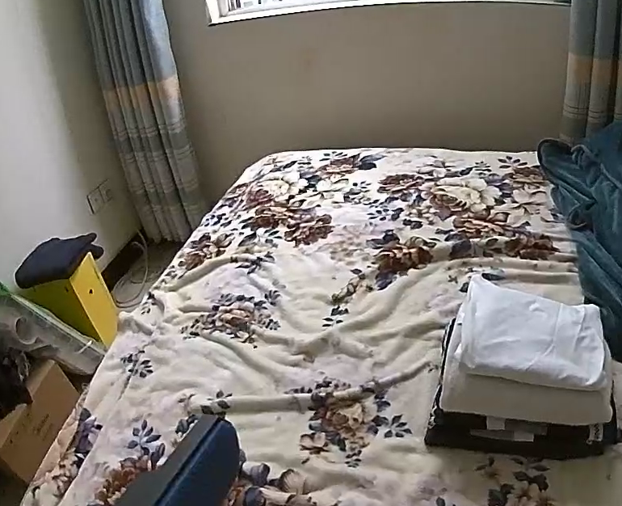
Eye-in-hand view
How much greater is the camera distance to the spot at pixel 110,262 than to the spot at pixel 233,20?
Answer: 0.4 m
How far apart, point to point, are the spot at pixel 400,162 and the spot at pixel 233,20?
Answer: 0.8 m
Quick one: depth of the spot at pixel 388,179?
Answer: 1.3 m
